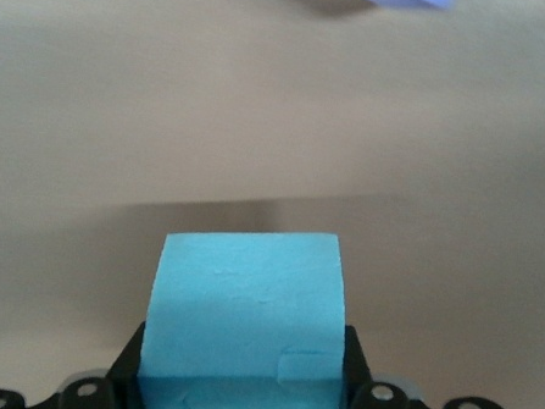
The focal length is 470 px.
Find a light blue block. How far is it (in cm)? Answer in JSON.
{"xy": [242, 354], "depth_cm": 12.6}
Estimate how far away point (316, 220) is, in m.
0.220
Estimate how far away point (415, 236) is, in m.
0.228
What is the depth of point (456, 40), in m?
0.198
